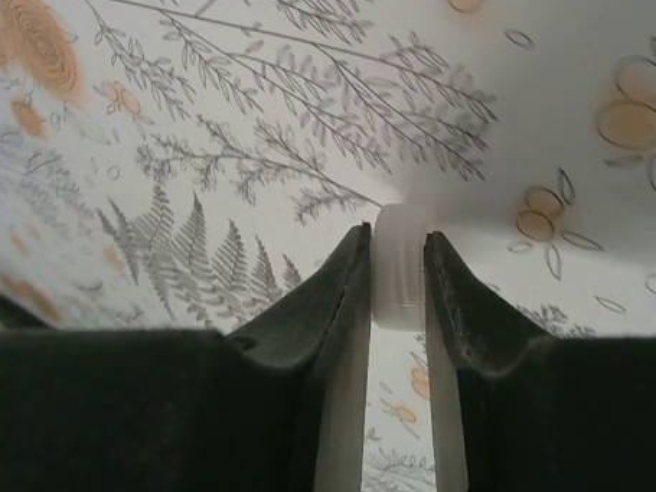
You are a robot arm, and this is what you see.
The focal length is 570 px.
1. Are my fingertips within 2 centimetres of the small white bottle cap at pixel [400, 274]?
Yes
